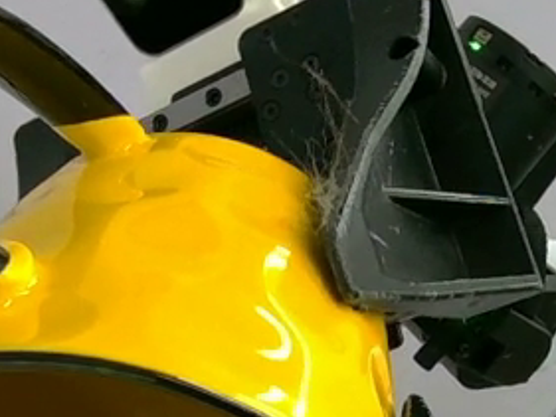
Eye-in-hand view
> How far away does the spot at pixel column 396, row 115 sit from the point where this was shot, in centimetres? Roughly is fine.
19 centimetres
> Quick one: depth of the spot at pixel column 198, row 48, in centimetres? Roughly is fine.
27 centimetres
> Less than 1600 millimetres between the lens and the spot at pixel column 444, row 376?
yes
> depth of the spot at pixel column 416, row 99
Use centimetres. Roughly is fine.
20 centimetres
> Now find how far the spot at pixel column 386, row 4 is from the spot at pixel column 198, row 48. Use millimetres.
86 millimetres
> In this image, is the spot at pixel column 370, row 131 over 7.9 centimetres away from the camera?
yes
